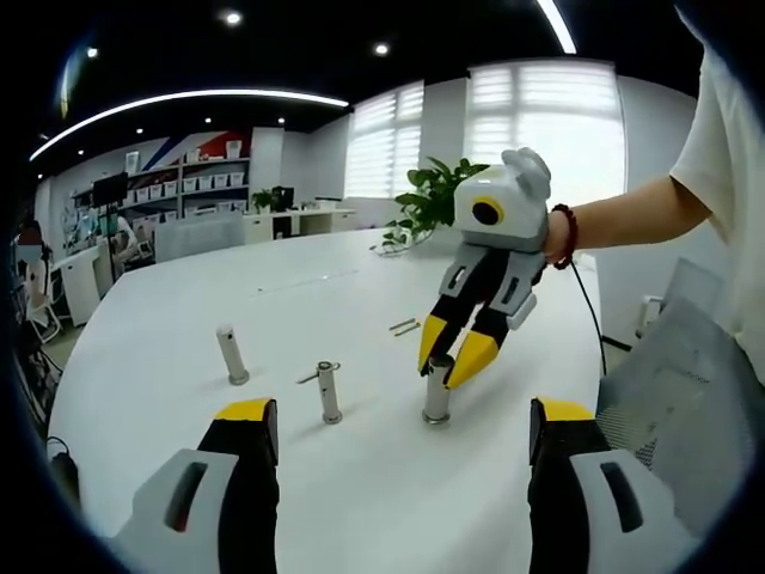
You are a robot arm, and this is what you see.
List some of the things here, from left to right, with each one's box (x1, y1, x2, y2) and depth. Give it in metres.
white storage bin: [198, 176, 213, 190]; 3.364 m
white storage bin: [226, 140, 243, 159]; 3.551 m
white desk: [244, 209, 356, 244]; 2.509 m
green potted plant: [251, 188, 275, 214]; 2.840 m
white window blind: [344, 83, 424, 199]; 3.257 m
green potted plant: [382, 157, 489, 246]; 0.828 m

